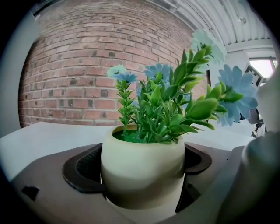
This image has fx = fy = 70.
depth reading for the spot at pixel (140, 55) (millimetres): 351
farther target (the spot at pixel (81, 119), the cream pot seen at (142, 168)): spot at pixel (81, 119)
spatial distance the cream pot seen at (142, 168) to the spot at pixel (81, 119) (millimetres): 406
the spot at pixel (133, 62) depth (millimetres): 345
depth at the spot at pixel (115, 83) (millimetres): 330
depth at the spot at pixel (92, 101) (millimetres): 300
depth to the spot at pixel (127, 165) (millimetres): 48
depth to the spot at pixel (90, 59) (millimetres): 256
